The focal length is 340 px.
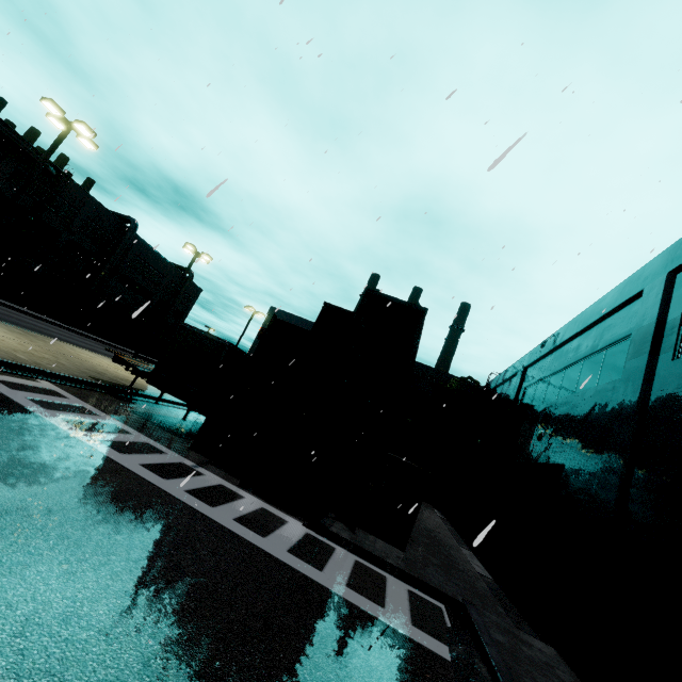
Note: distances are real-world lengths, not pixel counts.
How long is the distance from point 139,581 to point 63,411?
24.9 feet

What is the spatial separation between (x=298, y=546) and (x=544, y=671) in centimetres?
528

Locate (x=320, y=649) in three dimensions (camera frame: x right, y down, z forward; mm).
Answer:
(-286, 4241, 4688)

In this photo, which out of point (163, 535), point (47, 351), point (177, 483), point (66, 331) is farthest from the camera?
point (66, 331)

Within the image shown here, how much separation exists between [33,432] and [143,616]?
19.1 ft

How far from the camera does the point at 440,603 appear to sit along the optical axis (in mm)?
8344

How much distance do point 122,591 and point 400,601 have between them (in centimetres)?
577

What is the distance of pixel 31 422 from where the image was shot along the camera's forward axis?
7918 millimetres

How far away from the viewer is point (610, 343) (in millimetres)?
11383

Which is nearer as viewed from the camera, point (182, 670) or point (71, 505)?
point (182, 670)

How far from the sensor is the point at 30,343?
55.1ft

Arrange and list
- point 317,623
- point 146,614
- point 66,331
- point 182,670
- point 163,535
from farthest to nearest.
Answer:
point 66,331 → point 163,535 → point 317,623 → point 146,614 → point 182,670

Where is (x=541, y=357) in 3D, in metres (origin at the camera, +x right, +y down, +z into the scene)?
(10.29, 0.85, 17.47)

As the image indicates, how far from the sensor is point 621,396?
9195 millimetres

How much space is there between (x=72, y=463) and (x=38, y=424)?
6.92 ft

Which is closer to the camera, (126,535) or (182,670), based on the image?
(182,670)

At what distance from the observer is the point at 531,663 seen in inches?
261

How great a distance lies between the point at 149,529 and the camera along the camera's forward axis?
5.73m

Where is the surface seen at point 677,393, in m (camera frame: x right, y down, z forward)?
(7.48, 1.17, 7.59)

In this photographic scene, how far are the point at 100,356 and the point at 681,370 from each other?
3097 centimetres

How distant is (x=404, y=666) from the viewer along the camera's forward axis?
204 inches

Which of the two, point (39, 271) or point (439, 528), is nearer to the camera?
point (439, 528)

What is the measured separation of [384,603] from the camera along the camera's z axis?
6.95 meters
